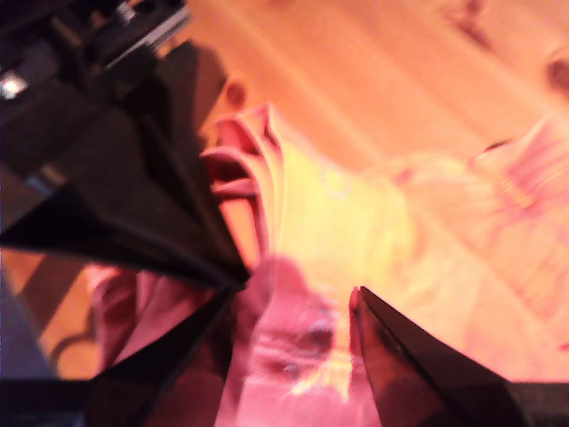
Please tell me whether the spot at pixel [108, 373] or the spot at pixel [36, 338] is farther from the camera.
I'd go with the spot at pixel [36, 338].
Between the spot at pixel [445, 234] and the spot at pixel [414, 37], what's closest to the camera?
The spot at pixel [445, 234], I think.
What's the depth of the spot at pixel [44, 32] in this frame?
Close to 97 millimeters.
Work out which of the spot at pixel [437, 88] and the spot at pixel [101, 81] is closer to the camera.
The nearer one is the spot at pixel [101, 81].
